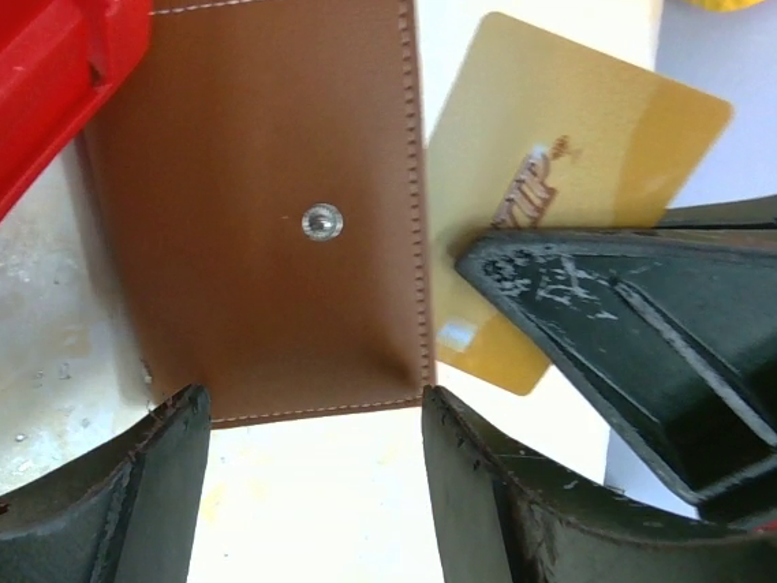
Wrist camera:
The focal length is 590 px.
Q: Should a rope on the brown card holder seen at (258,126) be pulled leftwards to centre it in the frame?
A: No
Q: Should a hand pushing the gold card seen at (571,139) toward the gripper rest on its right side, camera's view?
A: Yes
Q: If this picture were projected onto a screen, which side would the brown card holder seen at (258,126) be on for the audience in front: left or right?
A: Left
